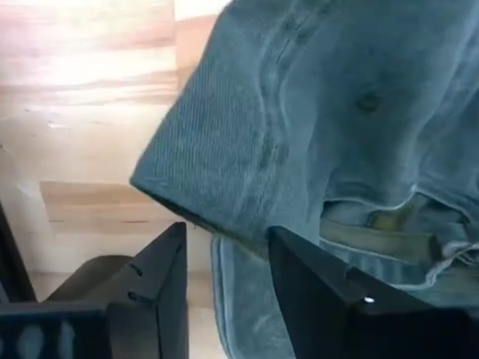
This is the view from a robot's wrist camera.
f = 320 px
1. What's the left-right and up-down distance between where the gripper is pointing and the cloth at [335, 136]?
Centering the claw on the cloth at [335, 136] means moving it 4.7 cm right and 2.7 cm up.
2. camera to the cloth at [335, 136] distance pls
Relative to the camera, the cloth at [335, 136] sits at a depth of 13.7 cm.
